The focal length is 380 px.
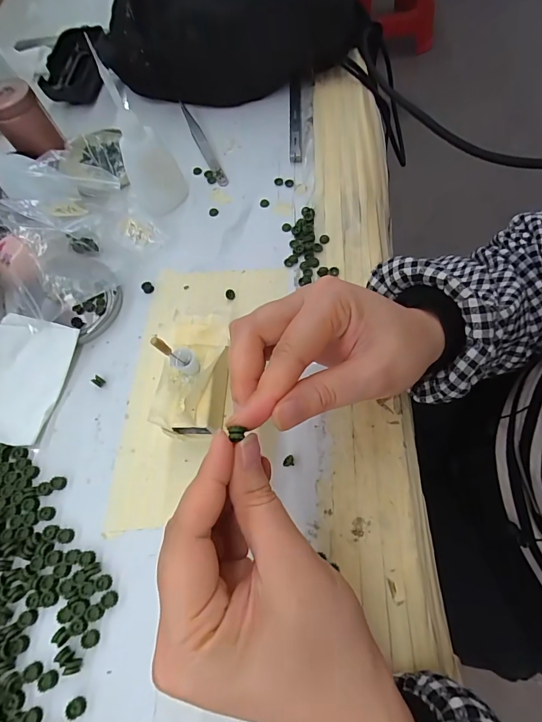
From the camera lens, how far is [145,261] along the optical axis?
0.330 m

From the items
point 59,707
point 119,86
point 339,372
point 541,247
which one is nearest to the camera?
point 339,372

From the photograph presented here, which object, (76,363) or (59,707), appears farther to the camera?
(76,363)

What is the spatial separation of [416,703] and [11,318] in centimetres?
34.2

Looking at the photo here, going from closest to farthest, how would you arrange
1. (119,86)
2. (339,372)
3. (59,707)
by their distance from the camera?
1. (339,372)
2. (59,707)
3. (119,86)

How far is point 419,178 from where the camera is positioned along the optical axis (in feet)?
3.560

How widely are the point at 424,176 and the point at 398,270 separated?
1035mm

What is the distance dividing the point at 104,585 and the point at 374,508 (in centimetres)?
16.8

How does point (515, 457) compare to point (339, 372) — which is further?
point (515, 457)

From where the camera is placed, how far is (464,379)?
22.7 centimetres

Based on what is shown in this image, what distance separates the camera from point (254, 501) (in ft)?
0.526

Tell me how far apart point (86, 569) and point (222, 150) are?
0.364 meters

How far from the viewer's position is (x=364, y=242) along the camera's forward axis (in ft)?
1.024

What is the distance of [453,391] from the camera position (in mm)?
234

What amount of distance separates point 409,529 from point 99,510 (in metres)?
0.198

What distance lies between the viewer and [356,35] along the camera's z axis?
1.289 ft

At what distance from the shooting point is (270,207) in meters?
0.345

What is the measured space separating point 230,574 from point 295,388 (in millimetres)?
89

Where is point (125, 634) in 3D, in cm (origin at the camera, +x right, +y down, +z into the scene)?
(-8.2, 15.8, 23.0)

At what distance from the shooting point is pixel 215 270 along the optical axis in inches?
12.67

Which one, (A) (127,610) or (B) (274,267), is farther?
(B) (274,267)

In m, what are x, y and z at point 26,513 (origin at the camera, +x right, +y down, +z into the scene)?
(-0.155, 0.098, 0.261)

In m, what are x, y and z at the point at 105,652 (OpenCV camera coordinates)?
(-0.092, 0.165, 0.227)
